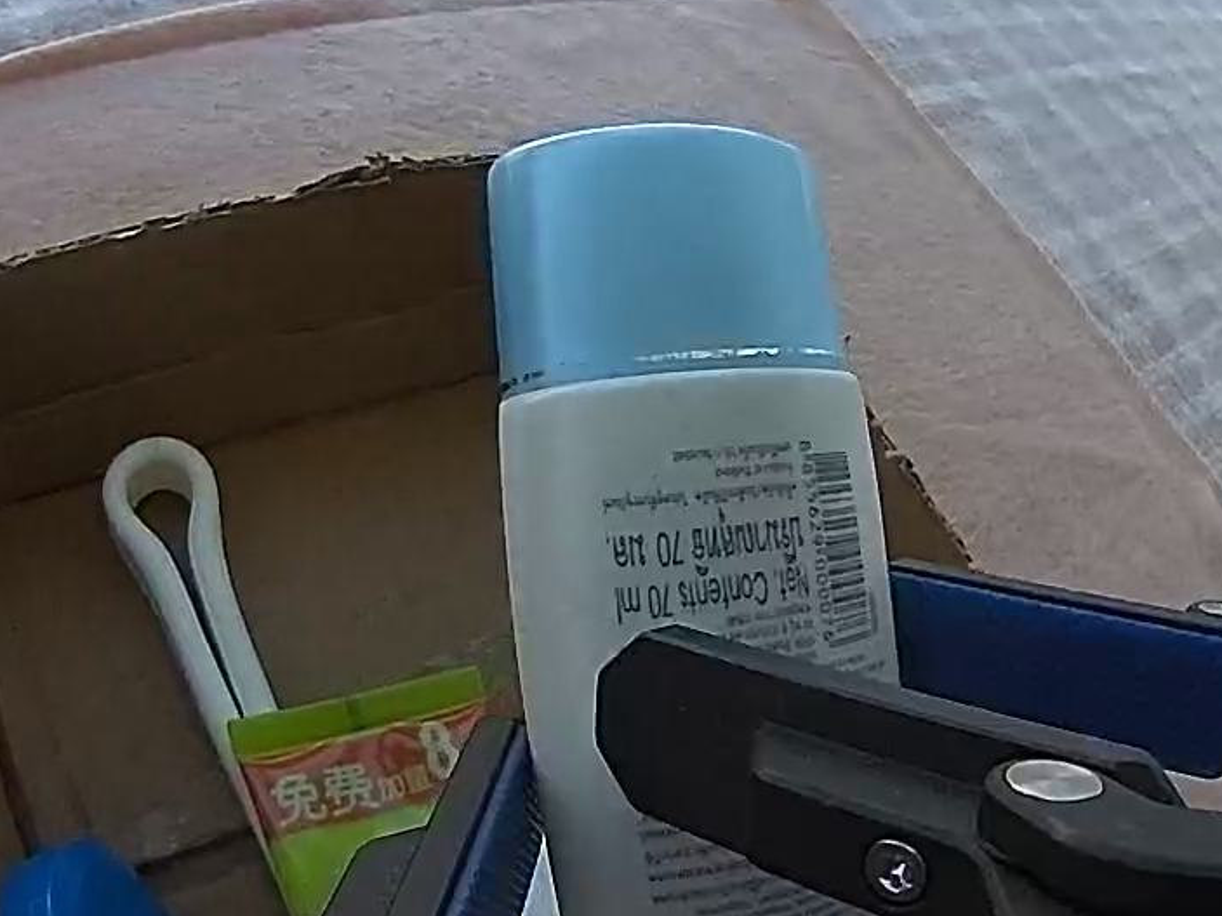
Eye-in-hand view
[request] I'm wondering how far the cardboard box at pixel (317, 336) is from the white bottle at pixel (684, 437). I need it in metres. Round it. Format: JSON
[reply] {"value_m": 0.12}
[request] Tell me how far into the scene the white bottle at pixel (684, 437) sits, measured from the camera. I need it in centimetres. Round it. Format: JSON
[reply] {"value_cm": 11}
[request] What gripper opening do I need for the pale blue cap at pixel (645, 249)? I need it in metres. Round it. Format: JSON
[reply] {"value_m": 0.04}
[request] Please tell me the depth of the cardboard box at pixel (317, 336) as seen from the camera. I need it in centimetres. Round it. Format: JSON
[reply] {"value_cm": 21}
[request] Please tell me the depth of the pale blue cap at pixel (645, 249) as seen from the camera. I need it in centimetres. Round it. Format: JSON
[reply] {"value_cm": 12}
